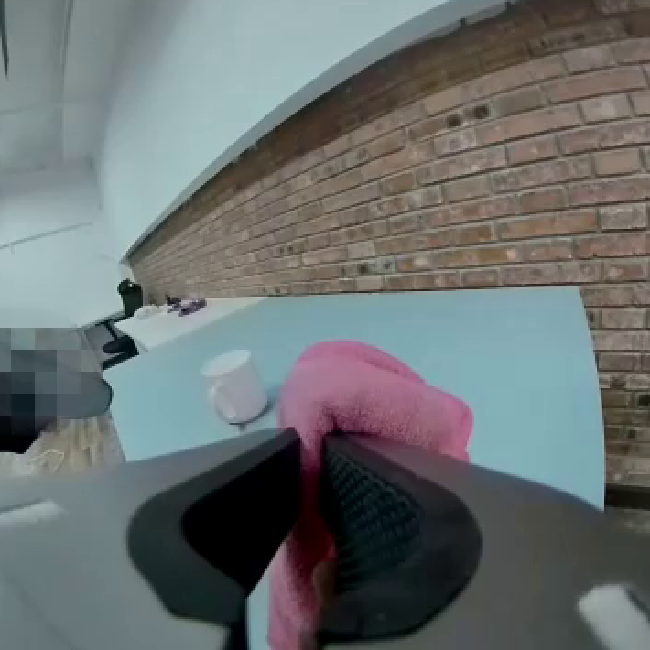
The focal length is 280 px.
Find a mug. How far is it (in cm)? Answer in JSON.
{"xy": [235, 387], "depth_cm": 38.3}
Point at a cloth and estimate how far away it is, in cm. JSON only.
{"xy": [365, 392], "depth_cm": 9.8}
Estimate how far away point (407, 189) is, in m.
0.72
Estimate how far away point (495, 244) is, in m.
0.61
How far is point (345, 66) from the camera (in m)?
0.61
